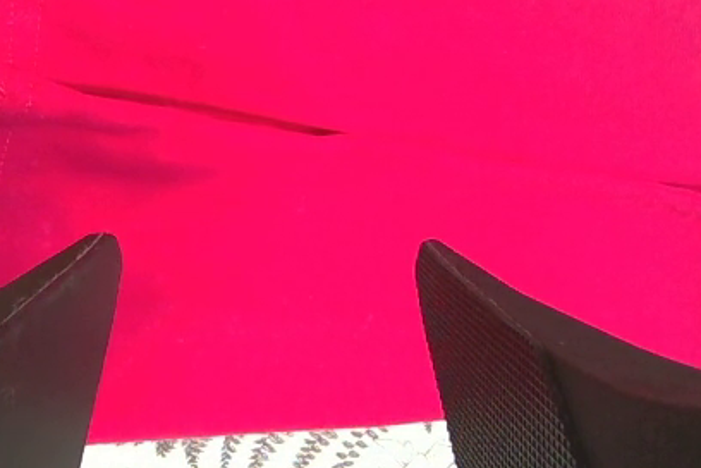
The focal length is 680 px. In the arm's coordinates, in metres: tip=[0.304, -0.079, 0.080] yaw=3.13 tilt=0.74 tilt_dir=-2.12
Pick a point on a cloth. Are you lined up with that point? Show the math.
Cloth: at (272, 21)
Going straight down, the gripper lands at: (182, 185)
Error right in the picture ~ 0.029 m
Error up in the picture ~ 0.047 m
Picture right, in the arm's axes = (cos(yaw), sin(yaw)) = (cos(3.13), sin(3.13)) = (-1.000, 0.012)
Picture up, in the arm's axes = (-sin(yaw), cos(yaw)) = (-0.012, -1.000)
Move = error right * picture right + error up * picture up = 0.029 * (-1.000, 0.012) + 0.047 * (-0.012, -1.000) = (-0.030, -0.047) m
Goal = tip + move = (0.304, -0.079) + (-0.030, -0.047) = (0.274, -0.126) m
Distance to move = sqrt((-0.030)**2 + (-0.047)**2) = 0.056 m
Lined up (within 0.02 m)? 0.056 >= 0.02, so no
